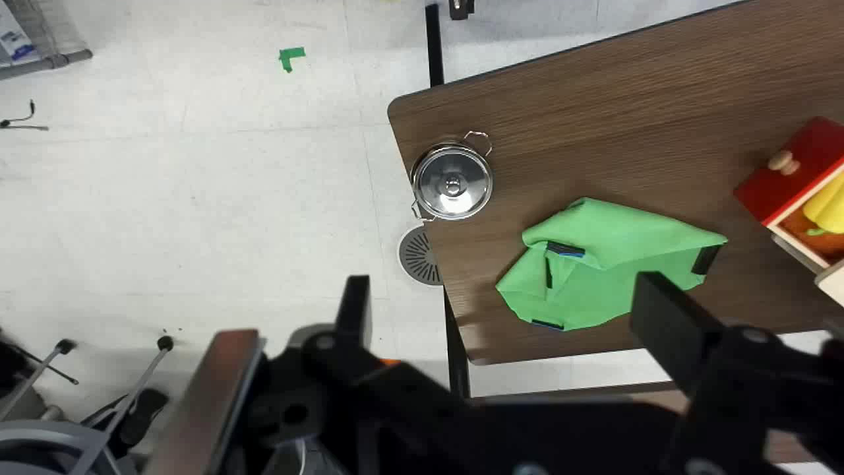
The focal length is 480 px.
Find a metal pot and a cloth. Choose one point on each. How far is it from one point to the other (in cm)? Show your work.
Metal pot: at (452, 173), depth ≈ 61.7 cm
Cloth: at (564, 287), depth ≈ 70.7 cm
Difference across the image ≈ 22.9 cm
Depth difference = 70.7 - 61.7 = 9.0 cm
Straight-line distance = √(difference across the image² + depth difference²) = √(22.9² + 9.0²) = 24.6 cm
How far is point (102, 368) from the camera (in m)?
2.265
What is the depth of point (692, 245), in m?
0.629
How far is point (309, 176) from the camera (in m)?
1.562
